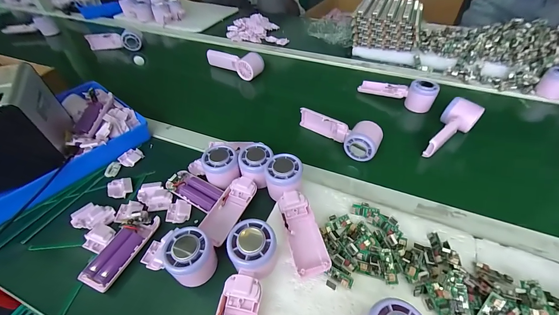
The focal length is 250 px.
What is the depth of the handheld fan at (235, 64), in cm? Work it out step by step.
Endpoints: (208, 63), (264, 66)
True span ≈ 15.1 cm
Apparent span = √((264 - 208)² + (66 - 63)²) = 56 px
Distance = focal length · true span / apparent span = 250 · 15.1 / 56 = 67.4 cm
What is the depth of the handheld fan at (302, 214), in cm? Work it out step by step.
Endpoints: (278, 154), (314, 275)
True span ≈ 17.3 cm
Apparent span = √((314 - 278)² + (275 - 154)²) = 126 px
Distance = focal length · true span / apparent span = 250 · 17.3 / 126 = 34.3 cm
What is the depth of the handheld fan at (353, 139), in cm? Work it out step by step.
Endpoints: (299, 124), (381, 141)
True span ≈ 16.1 cm
Apparent span = √((381 - 299)² + (141 - 124)²) = 84 px
Distance = focal length · true span / apparent span = 250 · 16.1 / 84 = 47.9 cm
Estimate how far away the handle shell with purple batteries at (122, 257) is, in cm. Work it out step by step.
Endpoints: (156, 215), (91, 288)
True span ≈ 13.2 cm
Apparent span = √((156 - 91)² + (288 - 215)²) = 98 px
Distance = focal length · true span / apparent span = 250 · 13.2 / 98 = 33.7 cm
